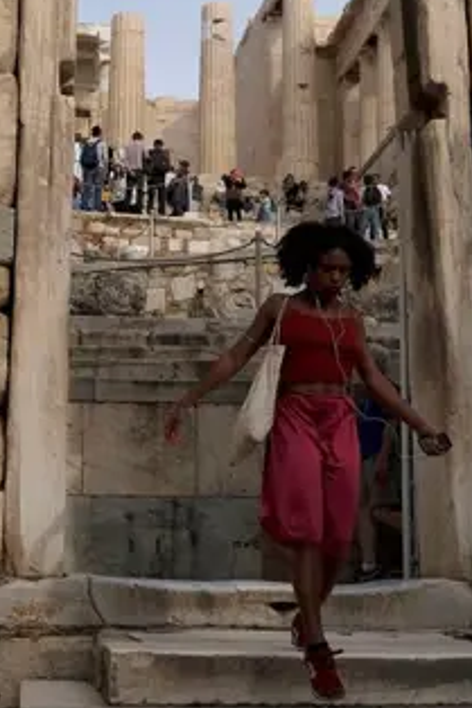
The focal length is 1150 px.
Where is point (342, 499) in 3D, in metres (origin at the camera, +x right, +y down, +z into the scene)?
(0.38, 0.52, 4.13)

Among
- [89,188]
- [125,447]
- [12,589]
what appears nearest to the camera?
[12,589]

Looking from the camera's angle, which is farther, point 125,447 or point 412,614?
point 125,447

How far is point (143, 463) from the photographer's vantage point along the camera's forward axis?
27.7 ft

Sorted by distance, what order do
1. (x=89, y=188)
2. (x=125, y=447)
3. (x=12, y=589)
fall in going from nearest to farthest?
(x=12, y=589) → (x=125, y=447) → (x=89, y=188)

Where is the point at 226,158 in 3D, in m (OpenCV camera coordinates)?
(-0.27, -5.55, 33.15)

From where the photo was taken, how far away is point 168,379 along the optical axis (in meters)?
8.61

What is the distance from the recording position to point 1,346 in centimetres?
518

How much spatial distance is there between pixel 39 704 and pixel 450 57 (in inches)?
148

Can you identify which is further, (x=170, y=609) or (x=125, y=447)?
(x=125, y=447)

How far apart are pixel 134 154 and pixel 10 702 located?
20287mm

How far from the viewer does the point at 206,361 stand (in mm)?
8934

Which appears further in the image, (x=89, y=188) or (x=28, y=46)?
(x=89, y=188)

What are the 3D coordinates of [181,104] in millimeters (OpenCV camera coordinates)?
(-1909, -8690, 40635)

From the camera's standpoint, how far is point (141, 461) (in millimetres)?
8460

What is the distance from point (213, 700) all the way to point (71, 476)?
14.7ft

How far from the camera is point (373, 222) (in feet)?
63.5

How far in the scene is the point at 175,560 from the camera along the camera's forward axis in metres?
8.26

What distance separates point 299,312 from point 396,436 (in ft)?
13.1

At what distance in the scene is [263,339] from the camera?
4.40 meters

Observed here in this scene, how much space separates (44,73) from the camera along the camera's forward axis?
5443mm

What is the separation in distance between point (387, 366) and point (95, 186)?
14.1 meters

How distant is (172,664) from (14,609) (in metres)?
1.07
